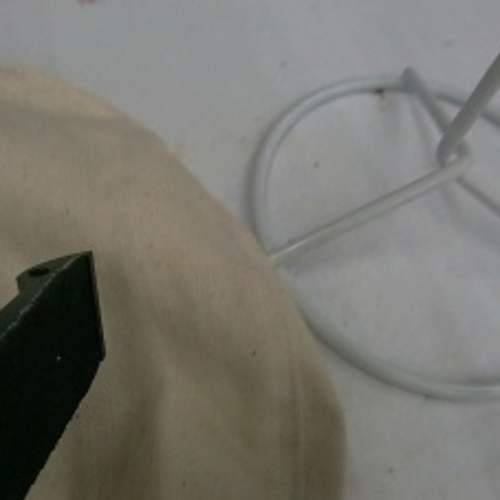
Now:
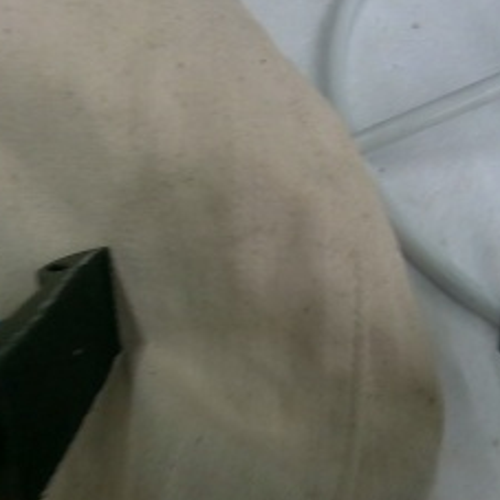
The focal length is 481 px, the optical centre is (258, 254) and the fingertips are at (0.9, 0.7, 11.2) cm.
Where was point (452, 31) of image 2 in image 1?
[343, 167]
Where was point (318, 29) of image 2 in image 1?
[245, 172]
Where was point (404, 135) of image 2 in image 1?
[311, 247]
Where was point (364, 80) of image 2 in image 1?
[280, 207]
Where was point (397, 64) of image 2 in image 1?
[304, 194]
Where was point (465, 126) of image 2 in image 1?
[356, 237]
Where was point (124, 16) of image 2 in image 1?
[106, 166]
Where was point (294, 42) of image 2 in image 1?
[227, 183]
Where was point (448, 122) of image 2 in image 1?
[343, 235]
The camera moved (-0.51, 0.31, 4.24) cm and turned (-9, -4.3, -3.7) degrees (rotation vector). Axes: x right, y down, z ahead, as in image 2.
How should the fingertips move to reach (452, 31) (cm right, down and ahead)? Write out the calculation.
Same point in image 1: (343, 167)
Lens distortion: small
With the camera's turn undone = (343, 167) rotated by (9, 4.3, 3.7) degrees = (394, 91)
Parallax in y = 91 - 31 = 60 px
Pixels from centre = 91 - 254 = -163 px
Depth = (focal length · move down - pixels from centre · move ahead) / parallax = (481 · 0.31 - (-163) · 4.24) / 60 = (149.11 - (-691.12)) / 60 = 840.23 / 60 = 14.0 cm
Right of the camera = (x - centre x) · depth / focal length = (452 - 258) · 14.0 / 481 = 5.6 cm
Down from the camera = (y - centre y) · depth / focal length = (31 - 254) · 14.0 / 481 = -6.5 cm
From the fingertips = (right, down, depth) - fingertips = (5.6, -6.5, 14.0) - (0.9, 0.7, 11.2) = (4.7, -7.2, 2.8) cm
Between the fingers? no
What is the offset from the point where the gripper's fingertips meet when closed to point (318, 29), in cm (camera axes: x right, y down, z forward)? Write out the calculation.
Same point in image 1: (245, 172)
Lens distortion: small
With the camera's turn undone = (245, 172) rotated by (9, 4.3, 3.7) degrees = (289, 92)
Parallax in y = 92 - 29 = 63 px
Pixels from centre = 92 - 254 = -162 px
Depth = (focal length · move down - pixels from centre · move ahead) / parallax = (481 · 0.31 - (-162) · 4.24) / 63 = (149.11 - (-686.88)) / 63 = 835.99 / 63 = 13.3 cm
Right of the camera = (x - centre x) · depth / focal length = (318 - 258) · 13.3 / 481 = 1.7 cm
Down from the camera = (y - centre y) · depth / focal length = (29 - 254) · 13.3 / 481 = -6.2 cm
From the fingertips = (right, down, depth) - fingertips = (1.7, -6.2, 13.3) - (0.9, 0.7, 11.2) = (0.8, -6.9, 2.1) cm
Between the fingers? no
